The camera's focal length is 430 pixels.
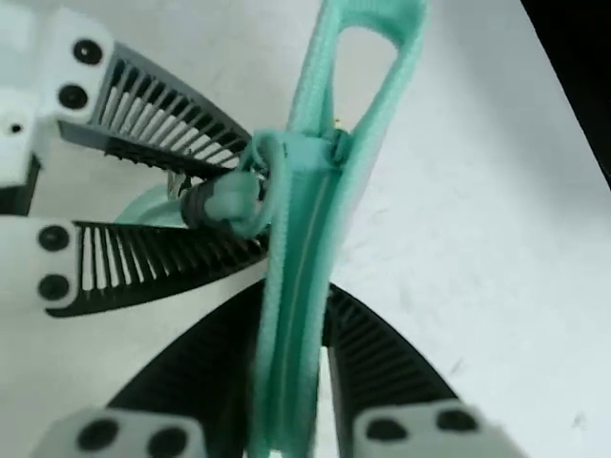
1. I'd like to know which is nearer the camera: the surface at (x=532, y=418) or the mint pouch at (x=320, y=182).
It looks like the mint pouch at (x=320, y=182) is nearer.
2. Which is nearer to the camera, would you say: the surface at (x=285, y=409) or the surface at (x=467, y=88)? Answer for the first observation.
Closer: the surface at (x=285, y=409)
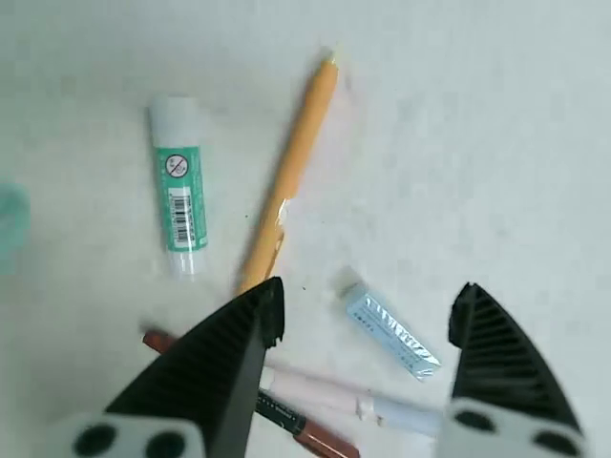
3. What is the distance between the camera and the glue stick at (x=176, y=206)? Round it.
Close to 0.20 metres.
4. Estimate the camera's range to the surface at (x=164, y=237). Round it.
Its depth is about 0.22 metres.
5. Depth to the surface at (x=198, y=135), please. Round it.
Somewhere near 0.20 metres.
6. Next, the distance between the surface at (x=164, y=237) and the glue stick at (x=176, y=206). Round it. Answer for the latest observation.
I'd say 0.03 metres.
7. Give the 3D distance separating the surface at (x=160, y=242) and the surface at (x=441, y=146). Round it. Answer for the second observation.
approx 0.15 metres
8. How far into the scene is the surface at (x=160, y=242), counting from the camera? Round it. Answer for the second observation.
Estimated at 0.22 metres.
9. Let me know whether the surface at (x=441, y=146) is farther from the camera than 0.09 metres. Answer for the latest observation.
yep
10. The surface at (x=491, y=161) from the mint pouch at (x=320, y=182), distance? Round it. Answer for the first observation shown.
Straight line: 0.31 metres.
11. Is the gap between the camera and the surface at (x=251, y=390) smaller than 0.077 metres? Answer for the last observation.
nope
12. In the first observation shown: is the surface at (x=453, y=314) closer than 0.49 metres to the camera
yep
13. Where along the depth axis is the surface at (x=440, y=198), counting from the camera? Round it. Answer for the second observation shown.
That's 0.21 metres.
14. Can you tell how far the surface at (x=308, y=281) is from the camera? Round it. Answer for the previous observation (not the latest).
Maybe 0.11 metres.
